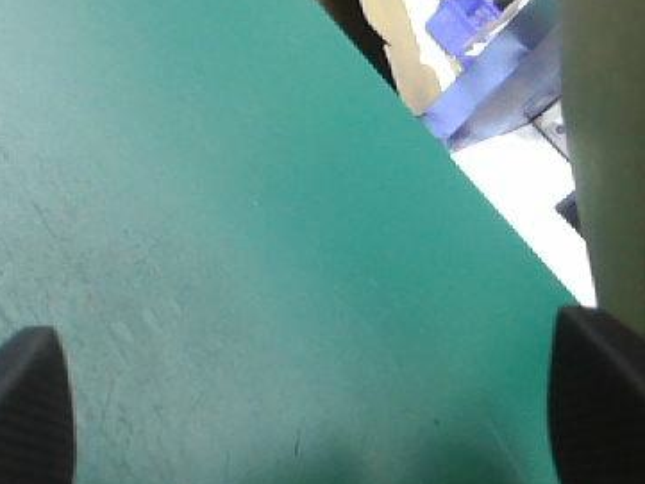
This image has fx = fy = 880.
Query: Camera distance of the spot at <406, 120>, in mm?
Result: approx. 885 mm
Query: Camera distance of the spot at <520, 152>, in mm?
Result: approx. 1466 mm
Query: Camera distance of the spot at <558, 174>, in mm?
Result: approx. 1507 mm
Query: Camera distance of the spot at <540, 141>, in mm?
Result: approx. 1571 mm
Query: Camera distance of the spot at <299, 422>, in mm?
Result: approx. 504 mm
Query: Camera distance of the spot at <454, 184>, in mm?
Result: approx. 859 mm
